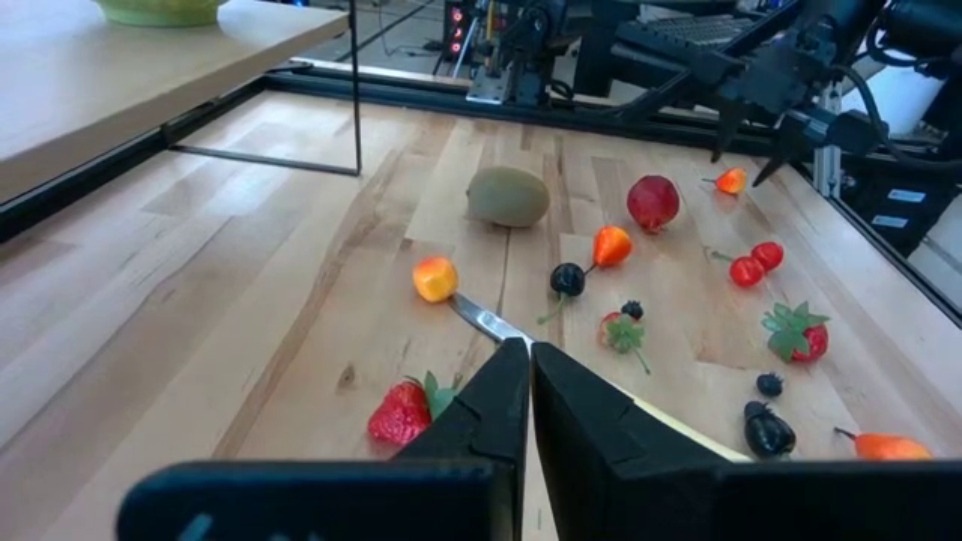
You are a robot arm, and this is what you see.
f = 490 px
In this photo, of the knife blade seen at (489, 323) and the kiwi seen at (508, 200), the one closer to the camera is the knife blade.
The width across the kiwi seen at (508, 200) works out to 70 mm.
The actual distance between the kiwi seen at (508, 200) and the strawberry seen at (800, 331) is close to 234 mm.
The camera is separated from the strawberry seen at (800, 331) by 322 mm.
